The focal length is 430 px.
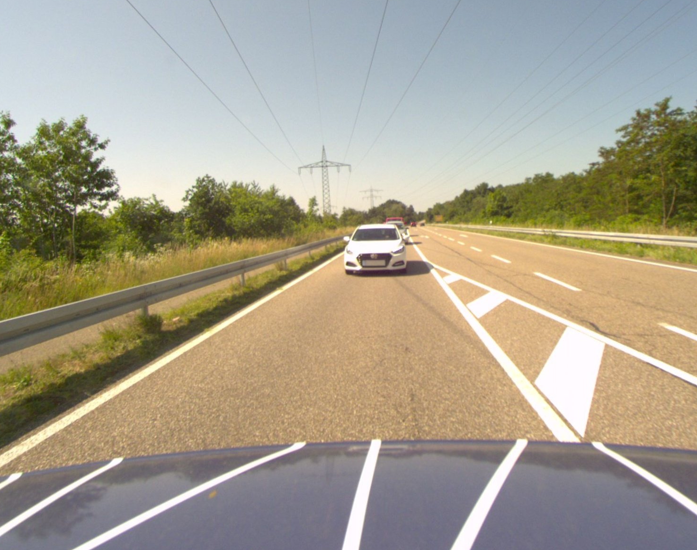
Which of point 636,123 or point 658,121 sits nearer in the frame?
point 658,121

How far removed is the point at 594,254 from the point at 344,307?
13257 millimetres

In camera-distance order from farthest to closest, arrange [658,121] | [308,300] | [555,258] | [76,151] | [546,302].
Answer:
[658,121], [76,151], [555,258], [308,300], [546,302]

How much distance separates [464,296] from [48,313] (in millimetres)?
8342

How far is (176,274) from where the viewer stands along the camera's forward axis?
13378 mm

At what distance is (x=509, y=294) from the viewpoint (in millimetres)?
9240

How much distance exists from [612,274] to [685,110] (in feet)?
71.4

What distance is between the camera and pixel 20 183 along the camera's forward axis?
21322 mm

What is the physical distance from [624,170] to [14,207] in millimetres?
39313

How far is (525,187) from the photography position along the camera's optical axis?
58.1m

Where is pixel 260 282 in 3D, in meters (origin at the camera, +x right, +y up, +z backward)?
(-2.54, -0.16, -13.15)

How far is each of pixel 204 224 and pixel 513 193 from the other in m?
51.0

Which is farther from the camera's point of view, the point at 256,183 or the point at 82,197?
the point at 256,183

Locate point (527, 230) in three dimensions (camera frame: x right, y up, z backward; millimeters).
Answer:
(12704, 3132, -29324)

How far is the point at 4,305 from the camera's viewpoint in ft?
29.6

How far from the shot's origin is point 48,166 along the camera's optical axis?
2057 cm

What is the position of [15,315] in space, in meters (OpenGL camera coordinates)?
(-6.07, -0.69, -8.53)

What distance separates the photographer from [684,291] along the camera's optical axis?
8594 millimetres

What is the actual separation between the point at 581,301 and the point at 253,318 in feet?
20.5

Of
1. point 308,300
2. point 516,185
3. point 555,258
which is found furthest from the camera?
point 516,185

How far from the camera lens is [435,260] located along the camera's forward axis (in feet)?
57.4

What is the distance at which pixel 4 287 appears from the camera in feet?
29.8

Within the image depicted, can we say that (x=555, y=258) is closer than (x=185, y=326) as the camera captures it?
No
